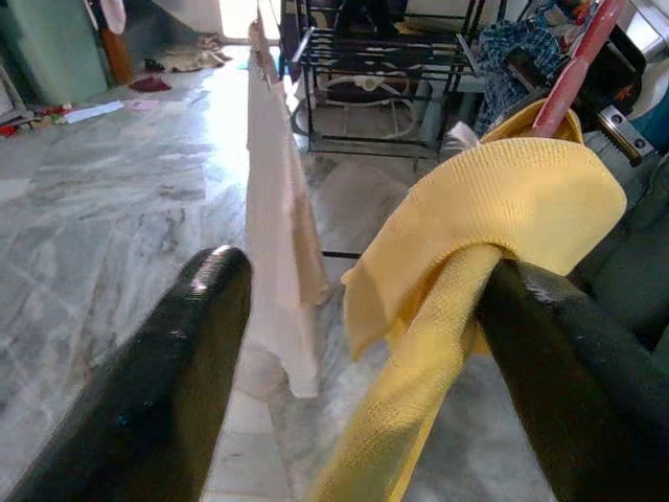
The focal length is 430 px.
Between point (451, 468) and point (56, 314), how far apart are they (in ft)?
3.330

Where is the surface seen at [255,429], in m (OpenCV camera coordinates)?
(-0.173, 0.374, 0.880)

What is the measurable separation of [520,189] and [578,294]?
3.1 centimetres

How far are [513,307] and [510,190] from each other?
0.029 metres

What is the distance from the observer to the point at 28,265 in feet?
3.964

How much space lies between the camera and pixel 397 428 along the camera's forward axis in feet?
0.272

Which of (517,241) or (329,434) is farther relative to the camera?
(329,434)

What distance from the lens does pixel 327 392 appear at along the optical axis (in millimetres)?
950

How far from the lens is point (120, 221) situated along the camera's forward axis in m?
1.369

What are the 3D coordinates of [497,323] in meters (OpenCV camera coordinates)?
(0.033, 0.015, 0.088)

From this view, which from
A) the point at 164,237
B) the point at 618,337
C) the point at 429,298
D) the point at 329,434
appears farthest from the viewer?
the point at 164,237

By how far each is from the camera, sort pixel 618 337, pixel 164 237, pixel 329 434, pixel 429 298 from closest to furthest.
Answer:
pixel 618 337
pixel 429 298
pixel 329 434
pixel 164 237

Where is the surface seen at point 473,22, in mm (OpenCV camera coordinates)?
(416, -704, 1313)

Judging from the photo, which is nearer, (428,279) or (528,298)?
(528,298)

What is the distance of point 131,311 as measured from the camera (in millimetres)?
1098

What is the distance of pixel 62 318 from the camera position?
3.528 ft

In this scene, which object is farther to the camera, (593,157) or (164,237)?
(164,237)

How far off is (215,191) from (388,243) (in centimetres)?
149.1

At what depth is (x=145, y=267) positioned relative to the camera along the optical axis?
1219 millimetres

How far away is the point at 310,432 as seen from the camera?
2.889 ft

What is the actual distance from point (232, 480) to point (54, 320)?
0.633m

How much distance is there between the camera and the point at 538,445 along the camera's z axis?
2.96 inches

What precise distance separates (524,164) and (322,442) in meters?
0.875
